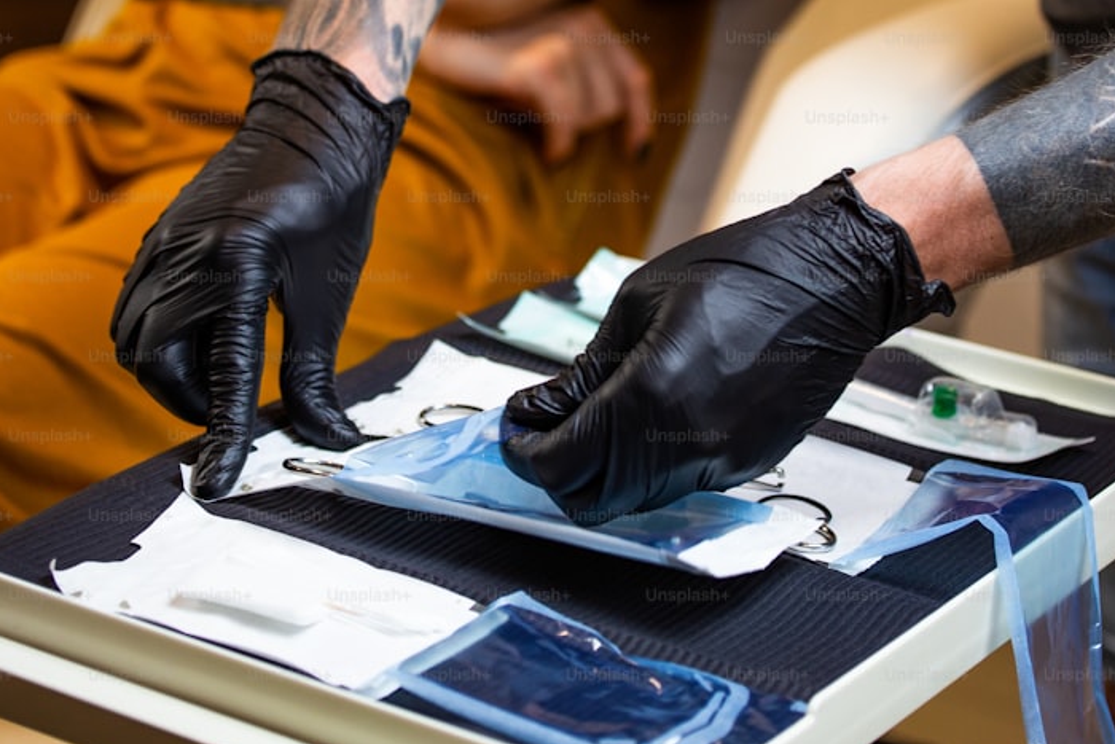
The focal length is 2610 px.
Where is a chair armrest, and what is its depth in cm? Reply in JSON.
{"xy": [878, 96], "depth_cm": 123.9}
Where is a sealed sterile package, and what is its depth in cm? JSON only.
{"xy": [528, 509], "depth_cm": 92.9}
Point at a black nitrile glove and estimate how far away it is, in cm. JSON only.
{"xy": [258, 258], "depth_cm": 100.5}
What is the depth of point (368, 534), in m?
0.921
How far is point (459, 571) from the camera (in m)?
0.903
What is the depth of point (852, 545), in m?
0.930
